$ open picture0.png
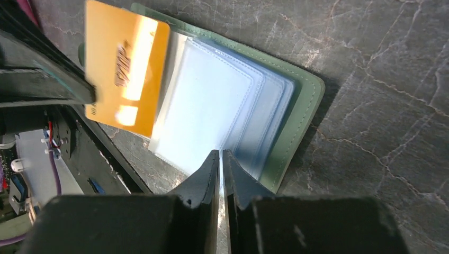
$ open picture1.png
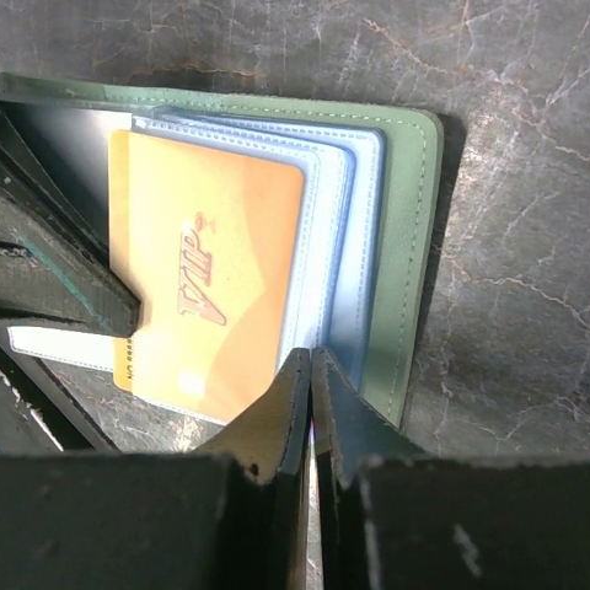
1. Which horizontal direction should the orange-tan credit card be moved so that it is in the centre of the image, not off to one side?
right
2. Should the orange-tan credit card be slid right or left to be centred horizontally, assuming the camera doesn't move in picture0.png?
right
